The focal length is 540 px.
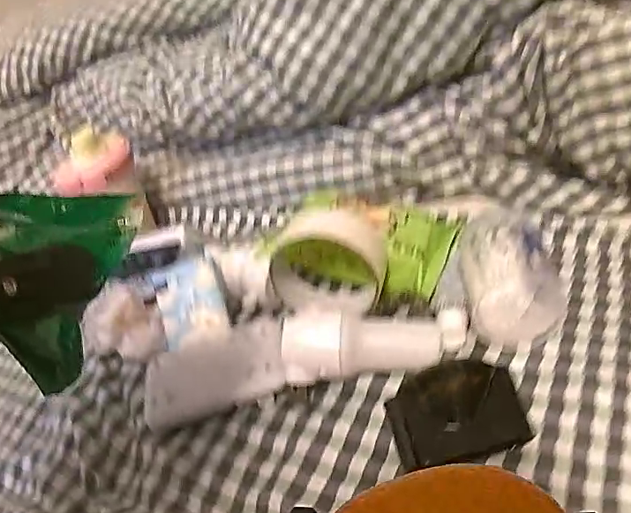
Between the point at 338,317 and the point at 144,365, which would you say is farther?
the point at 144,365

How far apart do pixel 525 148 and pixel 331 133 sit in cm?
18.6

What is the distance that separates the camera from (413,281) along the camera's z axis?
0.394m

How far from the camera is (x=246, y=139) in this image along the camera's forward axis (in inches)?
22.17

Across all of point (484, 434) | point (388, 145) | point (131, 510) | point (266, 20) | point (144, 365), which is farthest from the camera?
point (388, 145)

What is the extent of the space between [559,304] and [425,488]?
0.879 feet

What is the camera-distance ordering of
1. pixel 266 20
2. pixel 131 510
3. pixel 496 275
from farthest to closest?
pixel 266 20 > pixel 496 275 > pixel 131 510

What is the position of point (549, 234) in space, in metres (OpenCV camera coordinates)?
(0.189, -0.023, 0.419)

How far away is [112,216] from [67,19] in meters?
0.559

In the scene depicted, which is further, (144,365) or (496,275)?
(144,365)

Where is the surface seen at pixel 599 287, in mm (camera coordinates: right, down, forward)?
(205, 17, 359)

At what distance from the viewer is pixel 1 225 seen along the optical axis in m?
0.183

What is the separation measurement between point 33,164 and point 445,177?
0.553 metres

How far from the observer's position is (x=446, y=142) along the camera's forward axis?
1.637 ft

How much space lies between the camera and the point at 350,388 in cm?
34.2

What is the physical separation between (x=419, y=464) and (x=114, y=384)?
26.2 centimetres

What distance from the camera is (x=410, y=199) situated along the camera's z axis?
52.6 cm

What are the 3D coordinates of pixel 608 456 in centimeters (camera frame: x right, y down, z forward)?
(15.4, 10.3, 24.5)

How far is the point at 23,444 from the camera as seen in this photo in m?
0.387

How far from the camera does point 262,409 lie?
0.348m

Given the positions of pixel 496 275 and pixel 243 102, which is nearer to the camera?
pixel 496 275

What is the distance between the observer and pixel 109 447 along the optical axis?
1.175ft

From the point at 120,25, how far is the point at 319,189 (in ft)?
1.139
